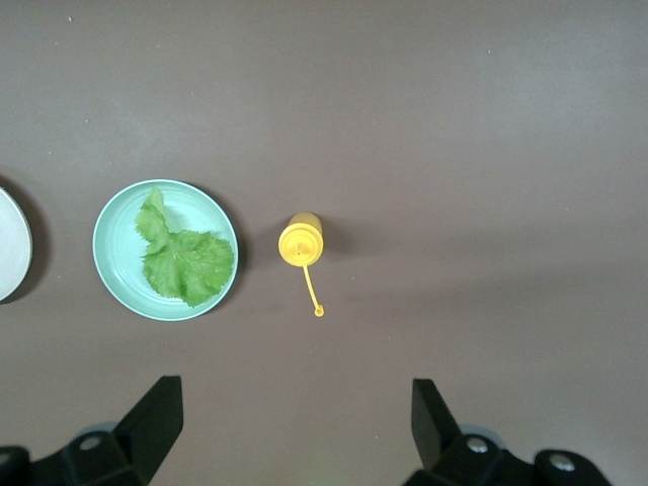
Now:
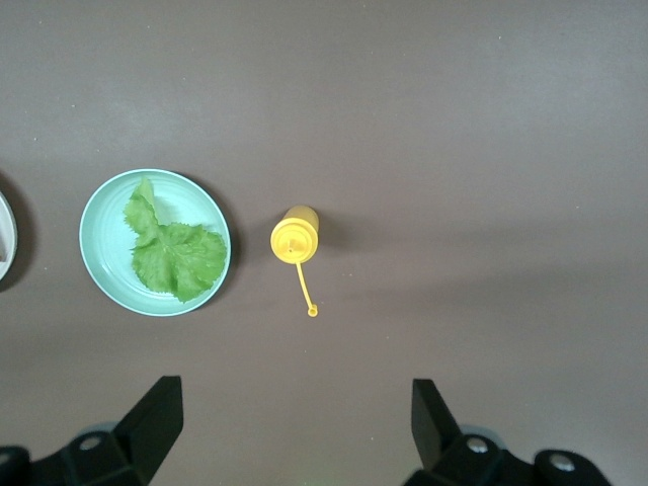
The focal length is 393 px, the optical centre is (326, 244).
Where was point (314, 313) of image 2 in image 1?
[320, 313]
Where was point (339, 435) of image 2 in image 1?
[345, 435]
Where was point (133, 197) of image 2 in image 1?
[144, 207]
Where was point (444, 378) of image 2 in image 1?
[445, 377]
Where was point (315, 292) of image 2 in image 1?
[320, 294]
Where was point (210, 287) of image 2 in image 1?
[218, 291]
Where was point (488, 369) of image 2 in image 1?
[487, 366]
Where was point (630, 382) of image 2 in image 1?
[623, 376]
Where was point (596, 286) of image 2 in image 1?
[588, 284]
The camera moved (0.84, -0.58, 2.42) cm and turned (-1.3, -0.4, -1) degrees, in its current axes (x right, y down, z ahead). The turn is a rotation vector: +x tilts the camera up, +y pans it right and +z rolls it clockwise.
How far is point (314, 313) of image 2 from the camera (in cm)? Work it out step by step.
Match in image 1: (320, 313)
Lens distortion: small
With the camera's turn undone = (320, 313) rotated by (1.3, 0.4, 1) degrees = (322, 304)
Parallax in y = 304 - 313 = -9 px, too small to triangulate
Depth ≈ 41.7 cm
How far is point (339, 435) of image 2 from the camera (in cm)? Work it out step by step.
Match in image 1: (345, 435)
Lens distortion: small
With the camera's turn undone = (345, 435) rotated by (1.3, 0.4, 1) degrees = (344, 424)
Parallax in y = 424 - 435 = -11 px
Pixels from centre = 424 - 244 = 180 px
Depth = (focal length * move down - pixels from centre * move ahead) / parallax = (393 * (-0.58) - 180 * 2.42) / (-11) = (-227.94 - 435.6) / (-11) = -663.54 / (-11) = 60.3 cm
